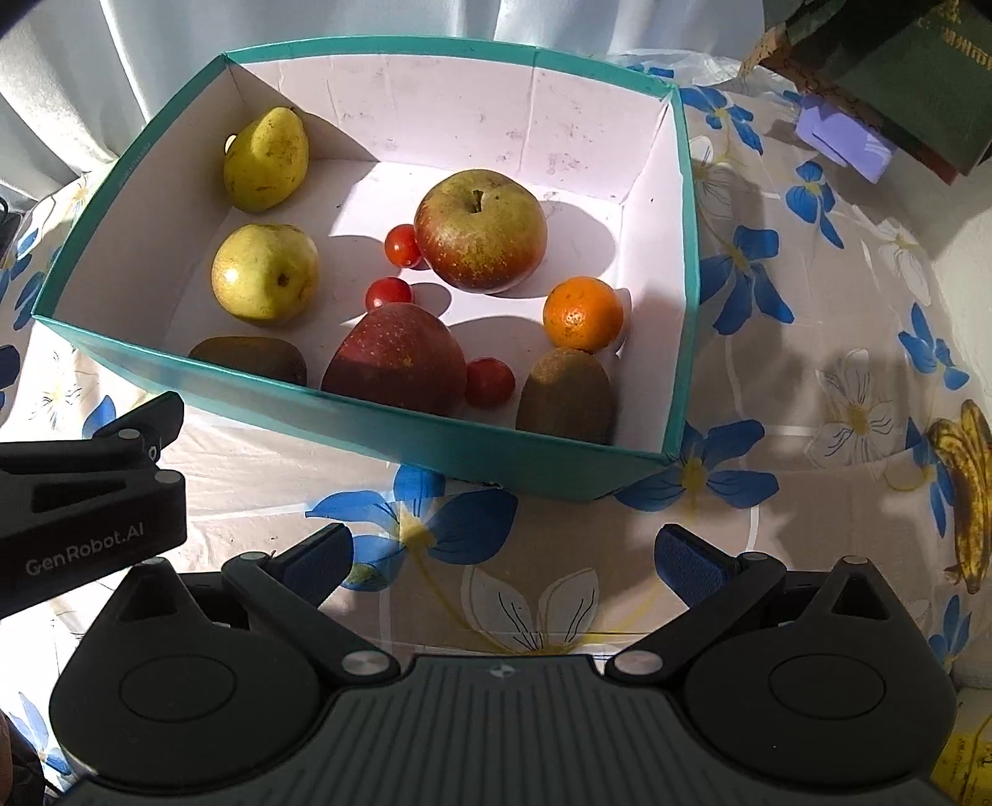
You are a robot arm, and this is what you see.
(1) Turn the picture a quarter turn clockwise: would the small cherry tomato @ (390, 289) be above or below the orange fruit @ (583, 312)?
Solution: above
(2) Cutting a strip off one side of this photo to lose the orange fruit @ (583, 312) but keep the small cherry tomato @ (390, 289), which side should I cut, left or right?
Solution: right
